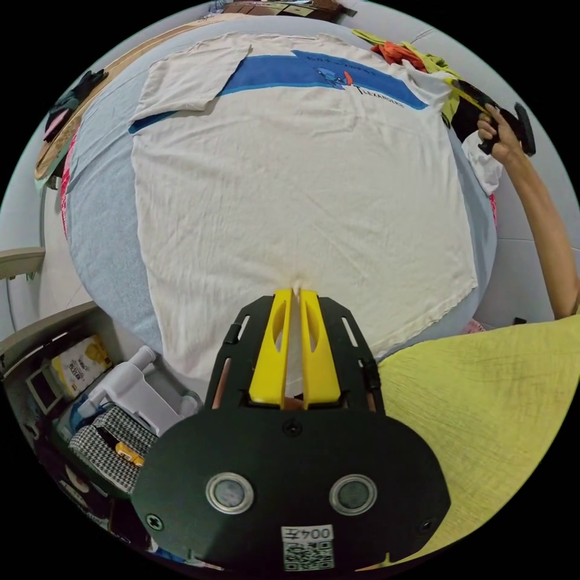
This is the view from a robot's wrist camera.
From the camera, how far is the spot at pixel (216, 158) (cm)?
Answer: 14.4cm
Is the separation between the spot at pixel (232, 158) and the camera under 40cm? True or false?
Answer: true
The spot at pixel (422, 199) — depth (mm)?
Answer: 213mm
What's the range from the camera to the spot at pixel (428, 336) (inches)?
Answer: 10.5in
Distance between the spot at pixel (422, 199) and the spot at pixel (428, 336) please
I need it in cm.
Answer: 25.6cm
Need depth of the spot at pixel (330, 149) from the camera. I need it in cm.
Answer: 16.9cm
